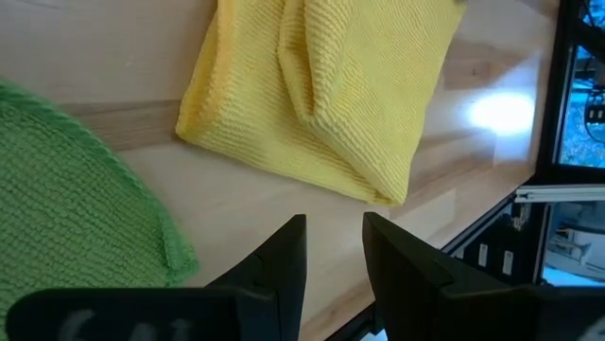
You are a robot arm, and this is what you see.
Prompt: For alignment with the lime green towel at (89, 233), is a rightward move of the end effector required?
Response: No.

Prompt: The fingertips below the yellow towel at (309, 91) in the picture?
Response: Yes.

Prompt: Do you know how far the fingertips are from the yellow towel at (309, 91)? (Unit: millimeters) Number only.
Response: 50

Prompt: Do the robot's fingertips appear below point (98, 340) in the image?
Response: No.

